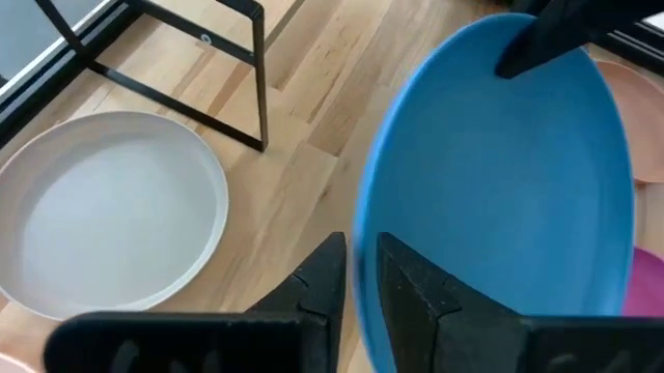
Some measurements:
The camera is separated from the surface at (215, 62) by 37.6 cm.
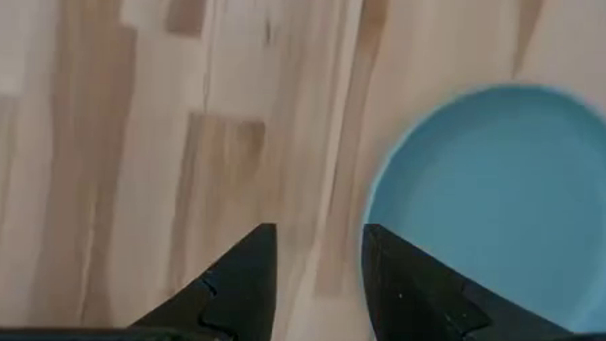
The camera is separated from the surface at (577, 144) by 28.1 cm.
